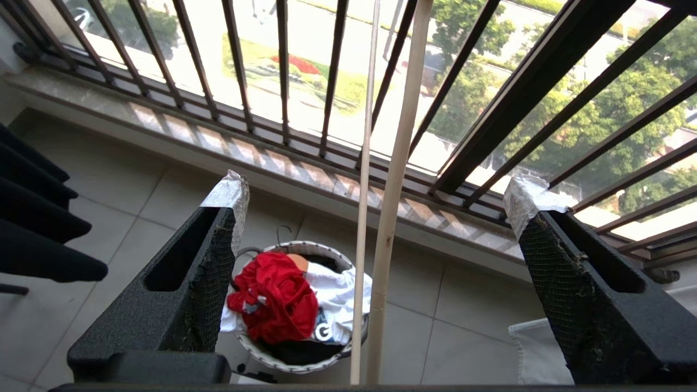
Find the small round laundry basket and give the pixel.
<305, 359>
Give the pixel coordinates of the red short-sleeved T-shirt.
<275, 297>
